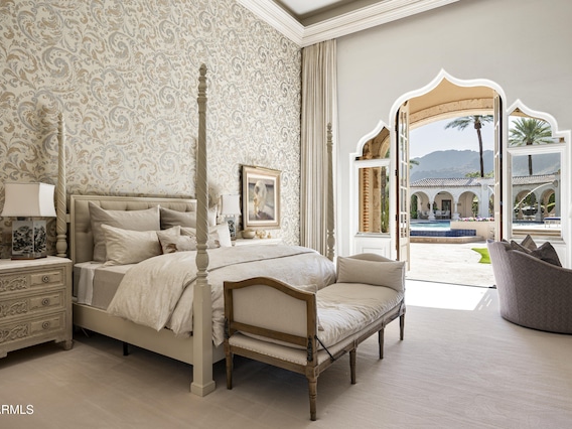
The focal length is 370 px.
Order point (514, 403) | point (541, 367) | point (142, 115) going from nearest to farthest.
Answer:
point (514, 403) → point (541, 367) → point (142, 115)

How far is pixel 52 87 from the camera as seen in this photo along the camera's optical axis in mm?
3381

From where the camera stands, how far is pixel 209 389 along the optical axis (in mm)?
2361

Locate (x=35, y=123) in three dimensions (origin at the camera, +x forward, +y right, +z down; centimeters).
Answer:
(329, -221, -80)

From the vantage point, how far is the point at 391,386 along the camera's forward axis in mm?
2471

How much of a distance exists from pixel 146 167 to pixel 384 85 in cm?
403

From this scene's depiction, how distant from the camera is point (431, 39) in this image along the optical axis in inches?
224

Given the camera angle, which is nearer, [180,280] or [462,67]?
[180,280]

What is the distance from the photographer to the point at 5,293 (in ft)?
8.80

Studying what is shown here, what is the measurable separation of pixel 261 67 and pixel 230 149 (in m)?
1.53

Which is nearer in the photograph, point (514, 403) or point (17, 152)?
point (514, 403)

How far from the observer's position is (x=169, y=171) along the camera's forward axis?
446 centimetres

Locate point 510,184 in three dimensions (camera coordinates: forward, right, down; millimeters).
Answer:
(5209, 3102, -412)

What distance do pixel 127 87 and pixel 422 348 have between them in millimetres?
3849

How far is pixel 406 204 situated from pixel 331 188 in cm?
308

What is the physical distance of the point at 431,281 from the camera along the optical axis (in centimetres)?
603

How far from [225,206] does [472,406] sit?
3.46 meters

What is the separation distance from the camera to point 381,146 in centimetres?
642

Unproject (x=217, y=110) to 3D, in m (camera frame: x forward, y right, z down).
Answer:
(5.12, -0.94, -1.43)

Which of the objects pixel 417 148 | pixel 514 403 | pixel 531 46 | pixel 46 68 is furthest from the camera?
pixel 417 148

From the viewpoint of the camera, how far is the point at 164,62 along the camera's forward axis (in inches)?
171

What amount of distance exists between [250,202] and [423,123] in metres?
5.24

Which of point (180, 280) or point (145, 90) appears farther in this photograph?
point (145, 90)
